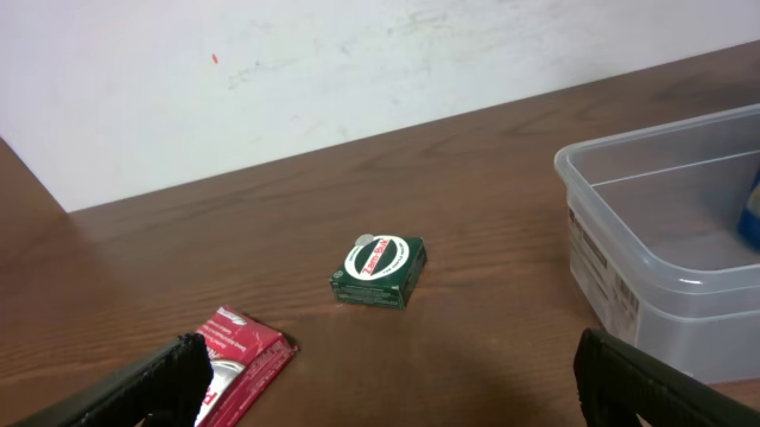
I need to line up with the red packet seen at x=252, y=351. How far sideways? Use a full sentence.
=> The left/right displacement of the red packet seen at x=252, y=351 relative to the tool tip is 90 millimetres left.
Along the approach direction, how far must the gripper still advance to reach the red packet seen at x=252, y=351? Use a full sentence.
=> The along-axis distance from the fingertips to the red packet seen at x=252, y=351 works out to 128 millimetres.
Would the gripper have to move left or right to meet the container seen at x=673, y=273? Use a full sentence.
=> The lateral correction needed for the container seen at x=673, y=273 is to the right.
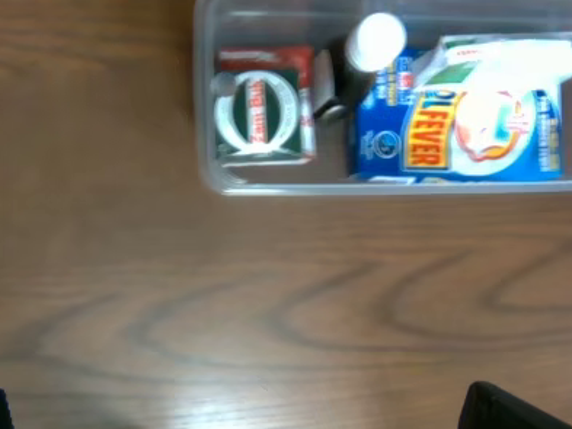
I need to line up with the dark bottle seen at x=364, y=51. How far sideways? Use a full sentence.
=> The left/right displacement of the dark bottle seen at x=364, y=51 relative to the tool tip is 86 millimetres right.
Along the approach direction, how far must the gripper still advance to reach the blue carton seen at x=456, y=133? Use a full sentence.
=> The along-axis distance from the fingertips to the blue carton seen at x=456, y=133 works out to 307 millimetres.
Would the gripper have to move left or right to meet the blue carton seen at x=456, y=133? Use a full sentence.
=> The lateral correction needed for the blue carton seen at x=456, y=133 is to the right.
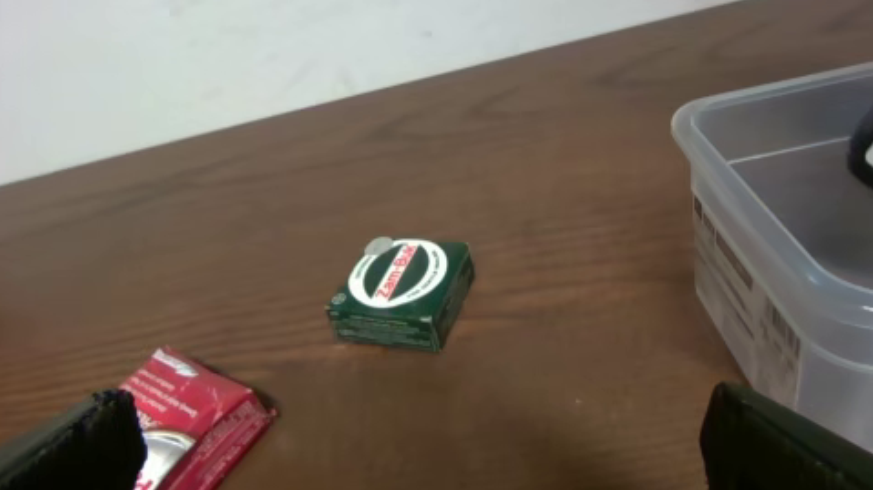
I need to line up with the container seen at x=842, y=297. How far sideways? Use a full sentence.
=> The left/right displacement of the container seen at x=842, y=297 relative to the tool tip is 128 millimetres right.
Along the approach direction, how far must the gripper still advance to reach the red packet seen at x=206, y=418? Use a full sentence.
=> The along-axis distance from the fingertips to the red packet seen at x=206, y=418 works out to 128 millimetres.
Would the gripper have to move left or right to meet the red packet seen at x=206, y=418? Use a full sentence.
=> The lateral correction needed for the red packet seen at x=206, y=418 is to the left.
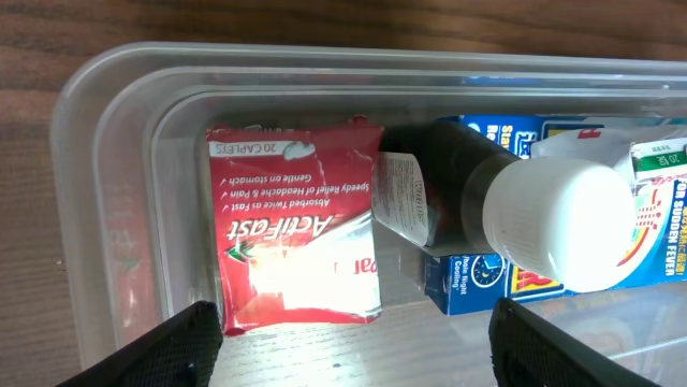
I need to line up with the container seen at x=144, y=97. How far sideways? Use a full sentence.
=> The left/right displacement of the container seen at x=144, y=97 relative to the tool tip is 87 millimetres left.
Along the approach direction, how far must the gripper still advance to reach the container seen at x=144, y=97? Use a full sentence.
=> The along-axis distance from the fingertips to the container seen at x=144, y=97 works out to 83 millimetres.
Would the gripper have to move left or right to meet the blue carton seen at x=468, y=278? Use a full sentence.
=> The lateral correction needed for the blue carton seen at x=468, y=278 is to the right.
